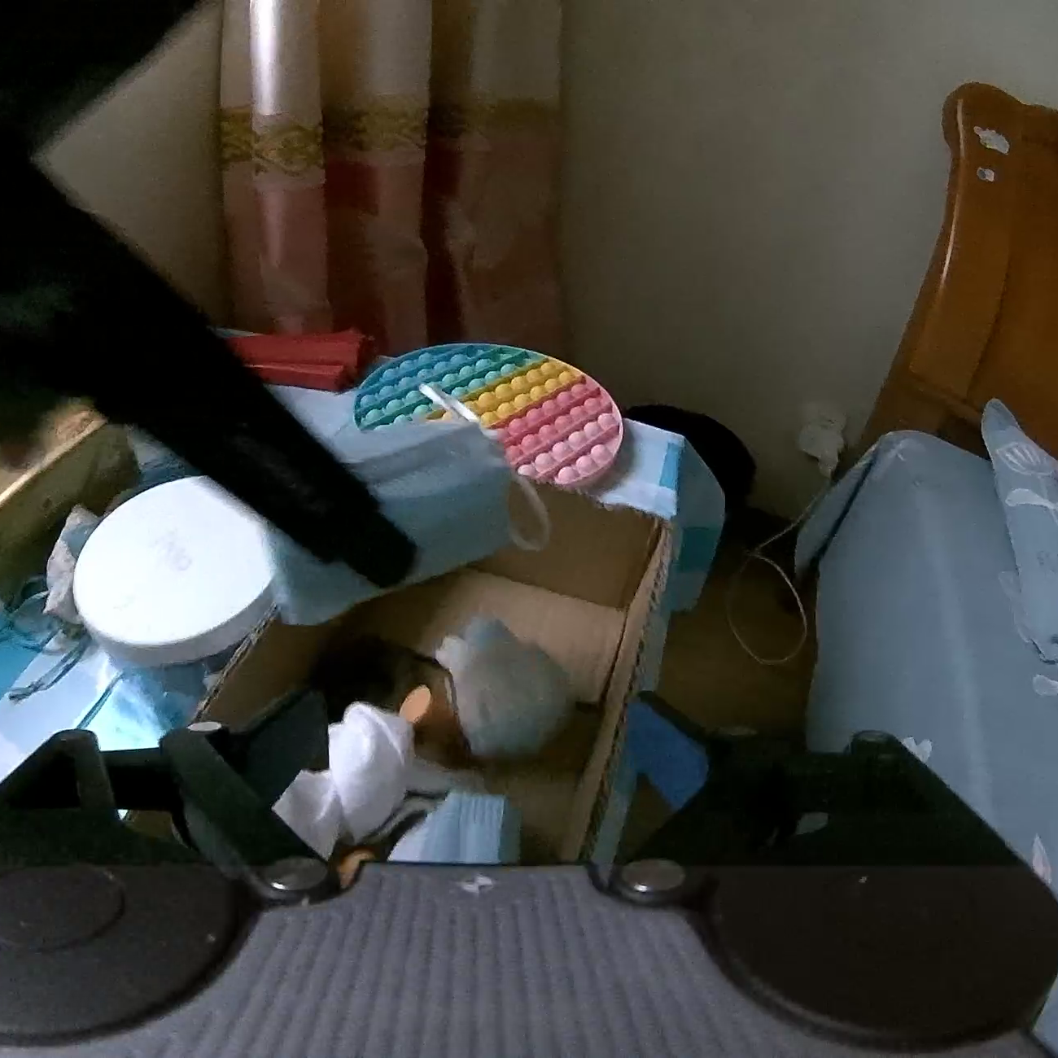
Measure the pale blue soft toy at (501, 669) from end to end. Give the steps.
Actual span ~ 5.7 cm
Endpoints: (482, 615), (532, 752)
Span in pixels = sqrt((532 - 482)**2 + (752 - 615)**2) = 146 px
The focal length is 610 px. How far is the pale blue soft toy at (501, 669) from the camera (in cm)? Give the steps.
Distance = focal length * actual span / span in pixels = 610 * 5.7 / 146 = 23.8 cm
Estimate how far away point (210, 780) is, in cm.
7.9
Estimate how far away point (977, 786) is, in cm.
34.7
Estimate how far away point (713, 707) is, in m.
0.893
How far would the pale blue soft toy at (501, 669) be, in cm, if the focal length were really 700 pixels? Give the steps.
Distance = focal length * actual span / span in pixels = 700 * 5.7 / 146 = 27.3 cm
